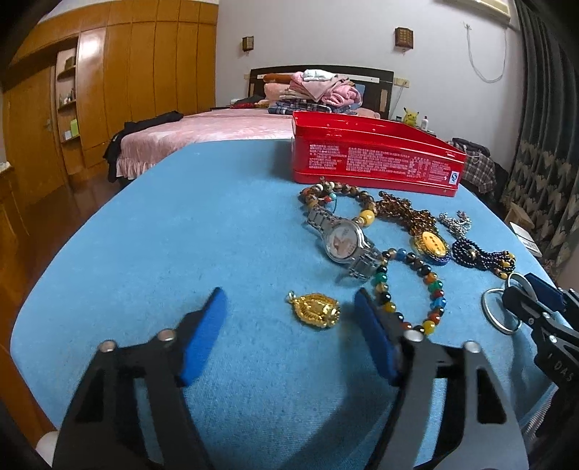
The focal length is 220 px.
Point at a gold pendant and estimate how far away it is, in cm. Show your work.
Position in the image: (316, 310)
Edge pixels: (292, 308), (340, 312)
Size in the image = sqrt((340 - 292)**2 + (312 - 308)**2) = 48 px
Actual size ~ 2.6 cm
Depth = focal length * actual size / size in the image = 220 * 2.6 / 48 = 11.9 cm
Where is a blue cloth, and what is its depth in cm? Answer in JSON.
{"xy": [181, 224], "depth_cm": 18.1}
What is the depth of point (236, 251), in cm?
15.5
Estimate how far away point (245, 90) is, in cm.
275.0
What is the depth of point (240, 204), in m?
0.21
